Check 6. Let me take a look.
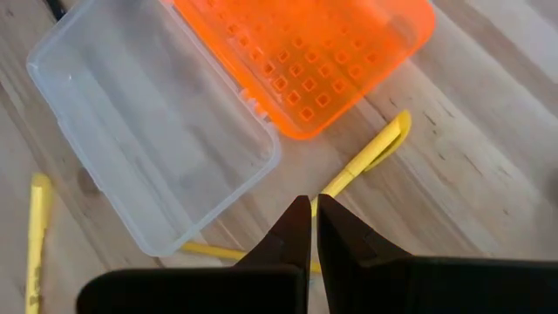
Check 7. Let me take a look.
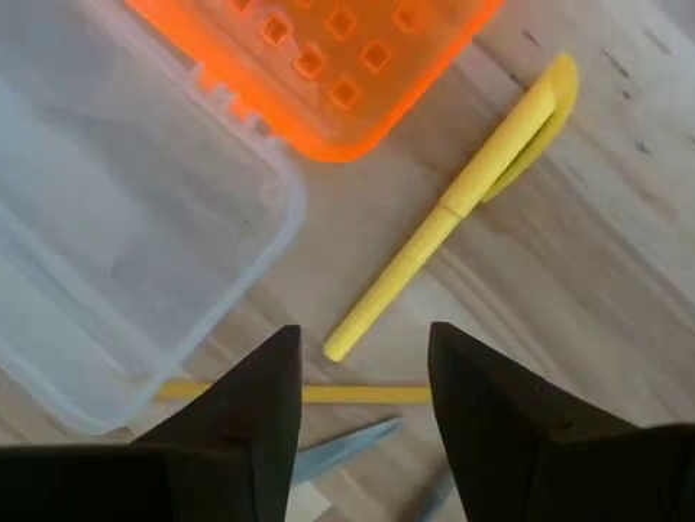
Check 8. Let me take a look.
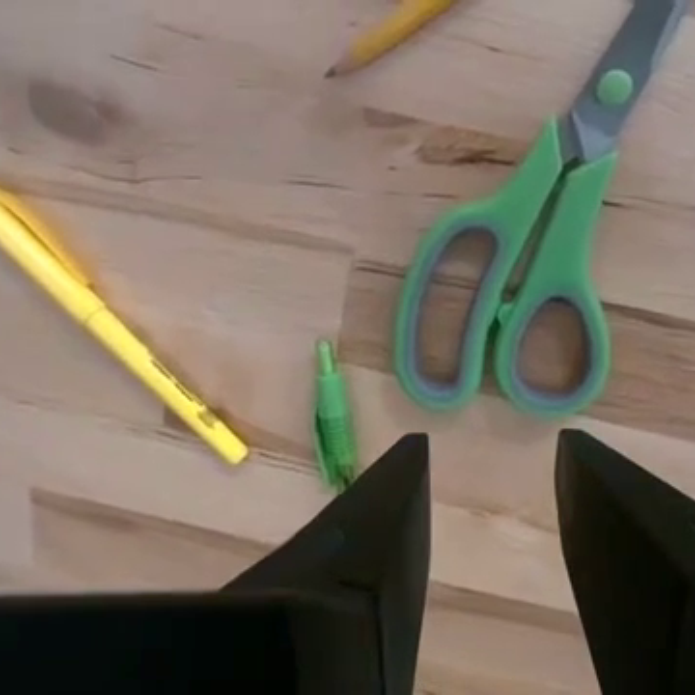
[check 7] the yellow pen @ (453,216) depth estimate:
0.173 m
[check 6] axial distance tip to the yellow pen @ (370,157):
0.106 m
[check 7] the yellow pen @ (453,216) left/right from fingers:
0.039 m to the right
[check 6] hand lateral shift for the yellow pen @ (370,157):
0.055 m to the right
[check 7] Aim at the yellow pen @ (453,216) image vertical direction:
up
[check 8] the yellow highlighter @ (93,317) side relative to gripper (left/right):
left
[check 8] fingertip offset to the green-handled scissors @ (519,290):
0.018 m to the right, 0.002 m up, 0.103 m forward
